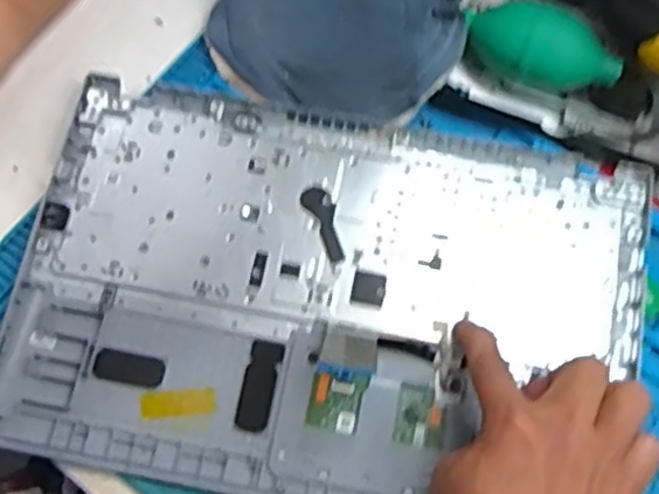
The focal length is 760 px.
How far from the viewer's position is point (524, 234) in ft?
1.533

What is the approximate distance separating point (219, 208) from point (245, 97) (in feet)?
0.259

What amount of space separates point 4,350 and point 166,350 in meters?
0.094

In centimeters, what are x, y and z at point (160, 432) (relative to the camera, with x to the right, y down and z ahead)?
(-9.4, 10.4, 42.2)

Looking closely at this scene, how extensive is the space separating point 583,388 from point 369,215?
16.3 centimetres

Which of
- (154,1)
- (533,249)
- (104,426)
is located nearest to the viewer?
(104,426)

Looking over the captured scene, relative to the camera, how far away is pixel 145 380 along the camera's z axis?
43.3cm

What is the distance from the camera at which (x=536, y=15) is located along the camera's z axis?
0.463 m

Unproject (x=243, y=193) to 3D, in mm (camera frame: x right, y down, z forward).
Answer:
(-53, -33, 471)

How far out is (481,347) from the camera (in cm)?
40.7

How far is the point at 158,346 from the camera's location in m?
0.439

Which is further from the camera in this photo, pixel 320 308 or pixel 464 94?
pixel 464 94

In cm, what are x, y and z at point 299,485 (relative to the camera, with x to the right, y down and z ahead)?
(-1.6, 13.1, 41.4)

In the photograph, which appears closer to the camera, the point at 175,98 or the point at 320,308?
the point at 320,308

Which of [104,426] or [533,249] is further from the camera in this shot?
[533,249]

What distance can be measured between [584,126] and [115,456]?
1.137 ft

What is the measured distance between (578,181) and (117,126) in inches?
11.51

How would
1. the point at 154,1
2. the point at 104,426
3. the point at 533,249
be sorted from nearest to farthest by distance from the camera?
1. the point at 104,426
2. the point at 533,249
3. the point at 154,1

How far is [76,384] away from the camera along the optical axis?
42.9cm

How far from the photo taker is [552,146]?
0.484 metres

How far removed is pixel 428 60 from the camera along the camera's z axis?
48.5 cm

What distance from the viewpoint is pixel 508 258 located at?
0.462m

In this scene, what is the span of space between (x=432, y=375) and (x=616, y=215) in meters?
0.152
